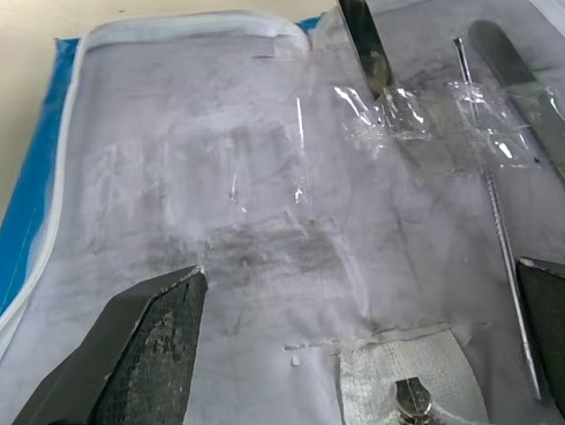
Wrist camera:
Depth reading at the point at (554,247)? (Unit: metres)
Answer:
It's 0.099 m away.
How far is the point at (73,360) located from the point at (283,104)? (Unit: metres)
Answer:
Best guess: 0.102 m.
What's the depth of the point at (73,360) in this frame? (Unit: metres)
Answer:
The depth is 0.065 m.
